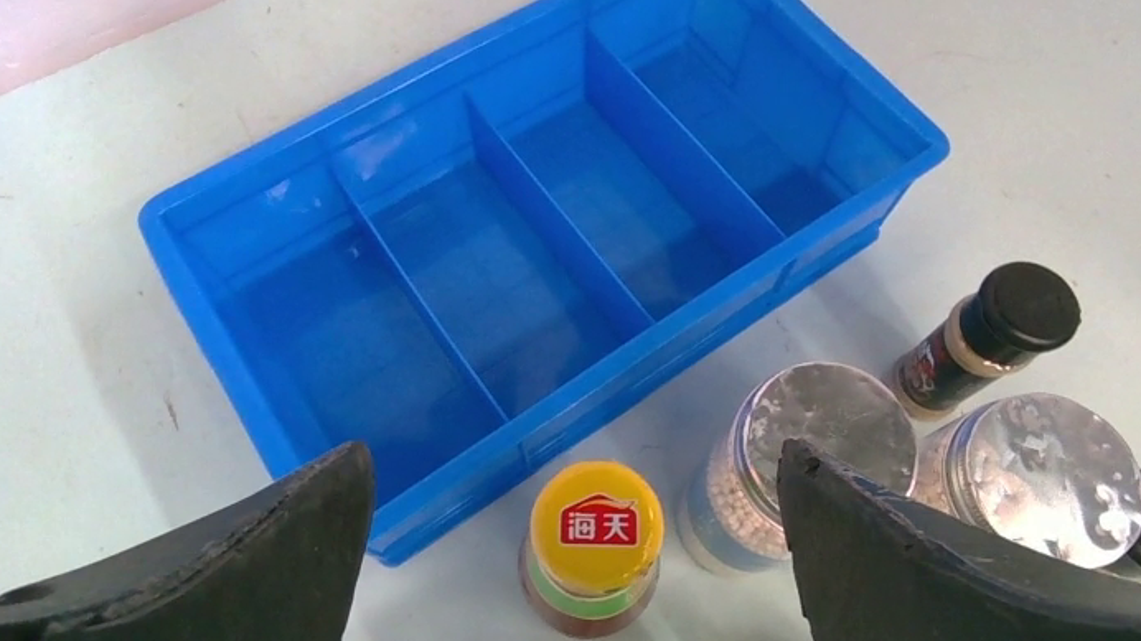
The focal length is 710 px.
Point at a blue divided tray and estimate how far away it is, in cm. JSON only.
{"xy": [483, 249], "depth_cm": 41.3}
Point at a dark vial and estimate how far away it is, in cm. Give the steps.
Pixel: (1013, 320)
Edges: (960, 303), (1002, 374)
Apparent span = √((1002 - 960)² + (374 - 303)²) = 82 px
Real span ≈ 3.6 cm
Depth = focal length × real span / apparent span = 710 × 3.6 / 82 = 31.2 cm
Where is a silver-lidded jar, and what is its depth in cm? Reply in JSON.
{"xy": [1028, 468], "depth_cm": 22.3}
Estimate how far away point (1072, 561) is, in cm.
21.2
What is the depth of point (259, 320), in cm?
39.3
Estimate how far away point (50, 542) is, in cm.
35.6
